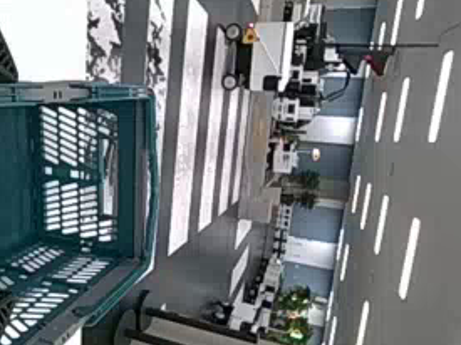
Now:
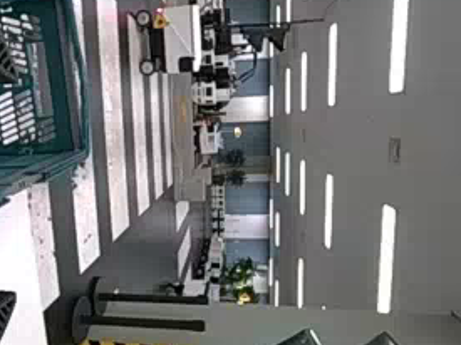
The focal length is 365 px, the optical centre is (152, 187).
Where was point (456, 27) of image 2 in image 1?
out of view
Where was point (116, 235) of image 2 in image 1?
[172, 249]
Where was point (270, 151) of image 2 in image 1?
[349, 177]
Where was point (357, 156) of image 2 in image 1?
[456, 205]
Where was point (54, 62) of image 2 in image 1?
[126, 165]
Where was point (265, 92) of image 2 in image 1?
[354, 114]
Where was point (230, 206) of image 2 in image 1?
[295, 229]
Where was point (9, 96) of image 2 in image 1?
[74, 187]
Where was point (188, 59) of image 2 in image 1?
[274, 78]
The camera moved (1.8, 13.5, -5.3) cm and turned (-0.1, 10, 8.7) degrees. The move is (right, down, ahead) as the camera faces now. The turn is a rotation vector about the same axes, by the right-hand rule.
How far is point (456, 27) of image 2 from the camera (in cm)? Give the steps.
In image 1: out of view, so can't triangulate
Estimated depth ≈ 264.8 cm
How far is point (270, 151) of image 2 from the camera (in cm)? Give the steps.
In image 1: (349, 177)
Lens distortion: small
With the camera's turn undone = (349, 177) rotated by (0.1, -10, -8.7) degrees = (270, 154)
Disparity in y = 154 - 151 = 3 px, too small to triangulate
Estimated depth ≈ 1286.5 cm
